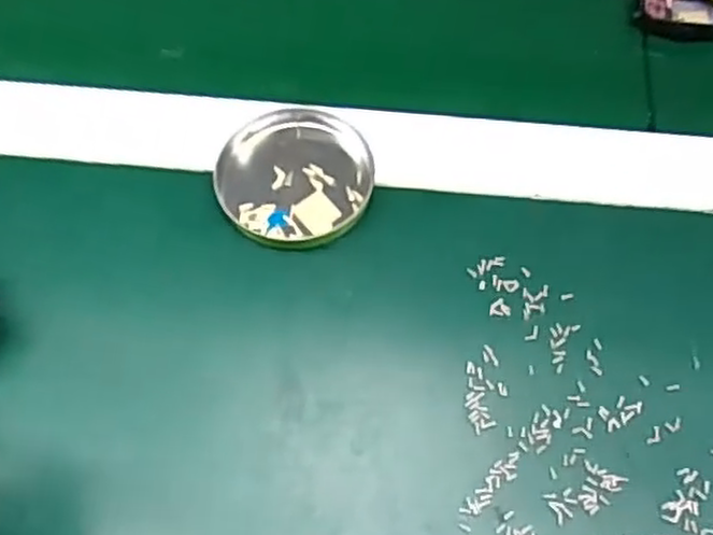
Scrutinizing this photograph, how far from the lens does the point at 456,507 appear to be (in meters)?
0.282

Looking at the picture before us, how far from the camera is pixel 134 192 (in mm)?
347

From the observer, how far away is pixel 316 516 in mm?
283

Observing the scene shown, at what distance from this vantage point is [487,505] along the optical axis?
0.925 ft

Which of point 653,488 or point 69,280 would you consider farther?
point 69,280

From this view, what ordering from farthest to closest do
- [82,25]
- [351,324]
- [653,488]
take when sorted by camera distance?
[82,25]
[351,324]
[653,488]

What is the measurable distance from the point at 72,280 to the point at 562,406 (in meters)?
0.203

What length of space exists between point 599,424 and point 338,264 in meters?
0.120

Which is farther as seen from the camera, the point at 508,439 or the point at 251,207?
the point at 251,207

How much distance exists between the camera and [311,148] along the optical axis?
35.3cm

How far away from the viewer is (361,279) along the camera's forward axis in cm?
32.5

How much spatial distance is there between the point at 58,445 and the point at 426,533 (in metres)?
0.141

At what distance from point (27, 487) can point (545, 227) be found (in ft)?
0.744

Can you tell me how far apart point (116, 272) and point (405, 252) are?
0.121 meters

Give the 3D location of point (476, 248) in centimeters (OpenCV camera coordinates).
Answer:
(5.1, -0.8, 33.0)

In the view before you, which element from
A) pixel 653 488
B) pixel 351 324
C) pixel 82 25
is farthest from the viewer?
pixel 82 25

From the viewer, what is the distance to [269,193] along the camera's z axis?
0.343 m

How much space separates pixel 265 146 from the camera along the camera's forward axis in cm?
35.3

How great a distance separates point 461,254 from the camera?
0.329 meters

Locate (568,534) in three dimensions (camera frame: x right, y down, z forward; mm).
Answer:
(74, 94, 277)

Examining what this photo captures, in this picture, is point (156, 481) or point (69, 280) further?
point (69, 280)

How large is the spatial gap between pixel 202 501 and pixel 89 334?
0.277 ft

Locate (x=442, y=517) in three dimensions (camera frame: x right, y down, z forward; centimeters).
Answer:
(3.1, 8.8, 28.1)
